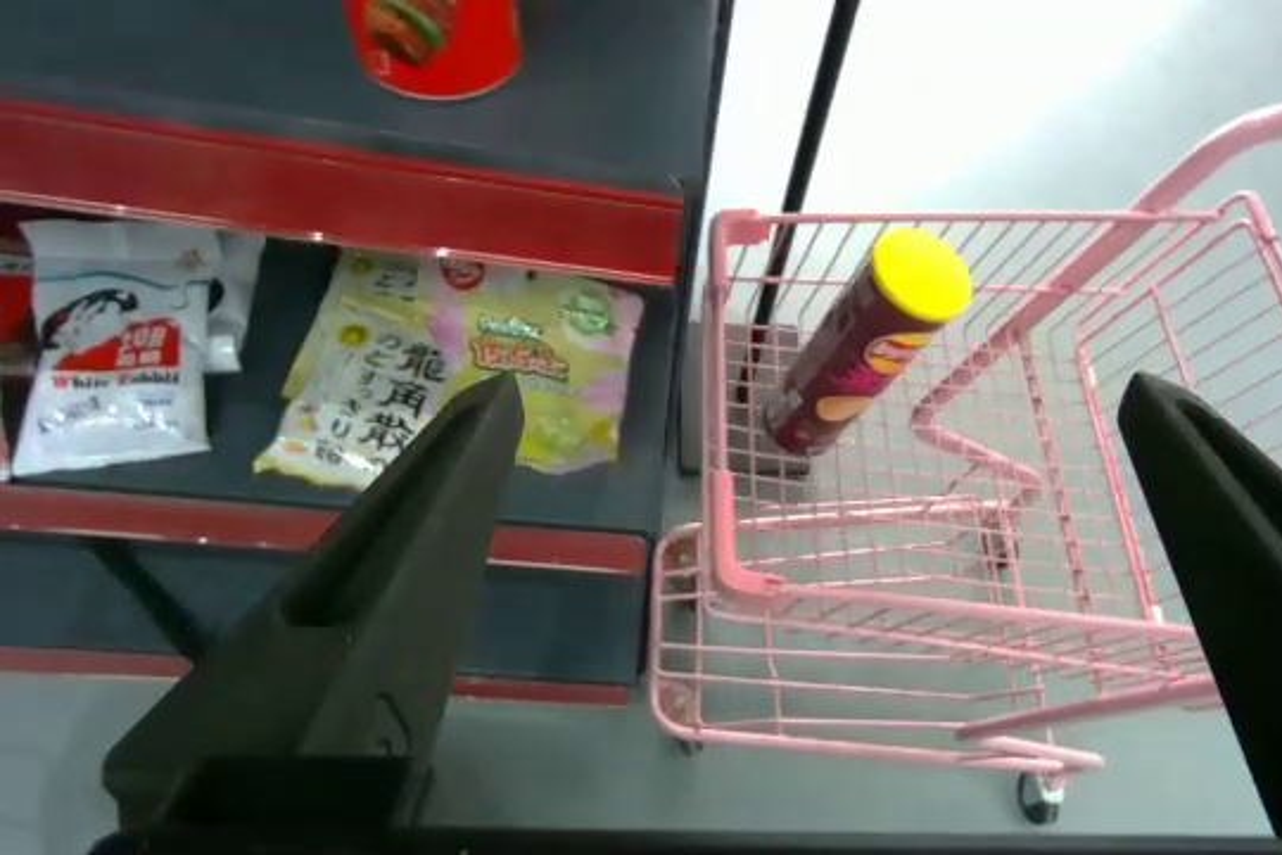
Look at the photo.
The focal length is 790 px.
In this image, is the dark red can at column 905, row 298 narrower than 9 centimeters? -> yes
